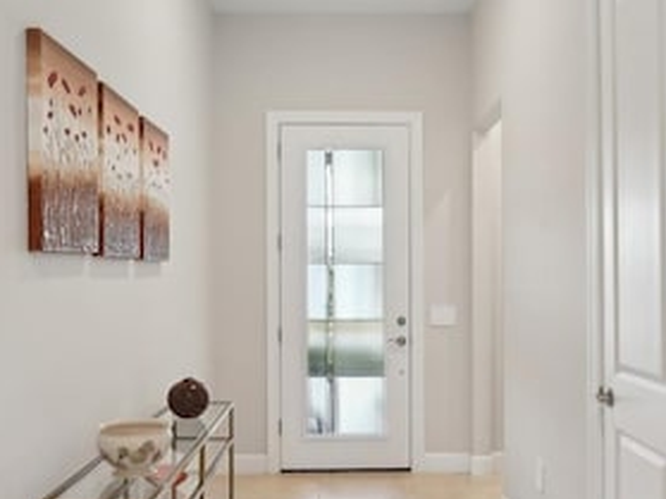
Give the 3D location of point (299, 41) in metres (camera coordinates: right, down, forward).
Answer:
(-0.20, -1.32, 4.86)

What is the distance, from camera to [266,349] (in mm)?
4786

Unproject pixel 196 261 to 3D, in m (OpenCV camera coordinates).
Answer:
(-0.75, 0.07, 4.24)

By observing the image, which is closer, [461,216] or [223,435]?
[223,435]

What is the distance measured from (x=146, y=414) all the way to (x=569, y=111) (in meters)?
2.00

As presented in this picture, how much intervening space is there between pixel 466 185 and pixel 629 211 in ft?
8.61

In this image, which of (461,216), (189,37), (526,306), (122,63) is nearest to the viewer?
(122,63)

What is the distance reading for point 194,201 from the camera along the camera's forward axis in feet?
13.7

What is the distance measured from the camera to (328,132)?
483cm

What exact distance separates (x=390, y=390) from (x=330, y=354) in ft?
1.46

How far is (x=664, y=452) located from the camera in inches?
74.8

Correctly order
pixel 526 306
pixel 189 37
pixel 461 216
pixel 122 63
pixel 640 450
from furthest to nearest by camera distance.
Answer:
pixel 461 216, pixel 189 37, pixel 526 306, pixel 122 63, pixel 640 450

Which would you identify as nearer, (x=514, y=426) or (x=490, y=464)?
(x=514, y=426)

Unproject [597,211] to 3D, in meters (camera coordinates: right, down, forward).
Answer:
(0.87, -0.12, 2.42)

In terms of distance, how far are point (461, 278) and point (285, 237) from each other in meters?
1.16

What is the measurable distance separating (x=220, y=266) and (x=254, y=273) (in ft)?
0.71

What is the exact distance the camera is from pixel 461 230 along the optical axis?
15.7ft

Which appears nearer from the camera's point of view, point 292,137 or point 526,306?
point 526,306

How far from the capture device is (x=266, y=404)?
4.77 meters

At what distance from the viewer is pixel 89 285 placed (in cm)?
238

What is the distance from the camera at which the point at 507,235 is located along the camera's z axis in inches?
147

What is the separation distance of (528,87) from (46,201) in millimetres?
2211

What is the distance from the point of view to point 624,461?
2186 millimetres
